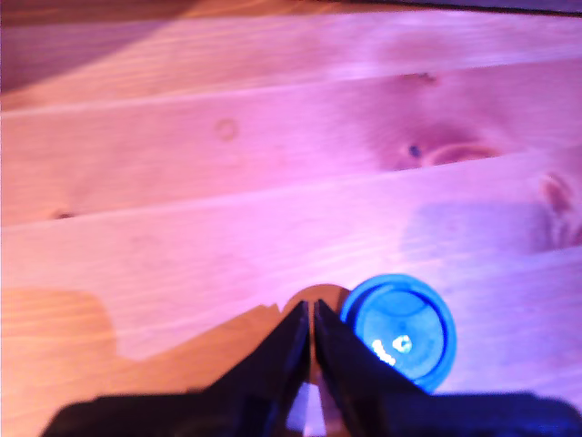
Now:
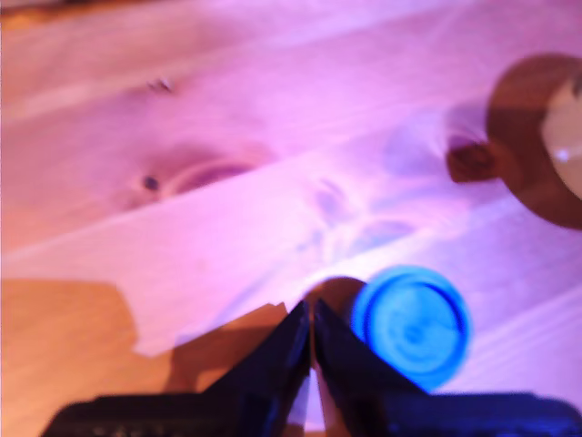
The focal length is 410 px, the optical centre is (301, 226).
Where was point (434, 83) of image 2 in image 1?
out of view
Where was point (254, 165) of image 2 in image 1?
[499, 152]
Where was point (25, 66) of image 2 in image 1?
[326, 43]
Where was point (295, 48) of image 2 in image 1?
[534, 65]
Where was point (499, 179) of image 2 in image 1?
out of view
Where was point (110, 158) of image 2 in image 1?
[385, 126]
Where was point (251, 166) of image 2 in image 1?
[496, 152]
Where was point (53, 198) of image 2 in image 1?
[340, 149]
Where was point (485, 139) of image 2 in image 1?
out of view
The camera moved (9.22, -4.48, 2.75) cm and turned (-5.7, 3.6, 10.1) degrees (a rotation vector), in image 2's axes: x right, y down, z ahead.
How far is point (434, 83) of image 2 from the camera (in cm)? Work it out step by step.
In image 1: out of view, so can't triangulate
Depth ≈ 19.1 cm
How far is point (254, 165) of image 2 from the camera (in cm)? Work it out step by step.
In image 1: (499, 152)
Lens distortion: small
With the camera's turn undone = (499, 152) rotated by (5.7, -3.6, -10.1) degrees = (454, 80)
Parallax in x = 454 - 254 = 200 px
Pixels from centre = 454 - 301 = 153 px
Depth = (focal length × move right - pixels from centre × move ahead) / parallax = (410 × 9.22 - 153 × 2.75) / 200 = (3780.2 - 420.75) / 200 = 3359.45 / 200 = 16.8 cm
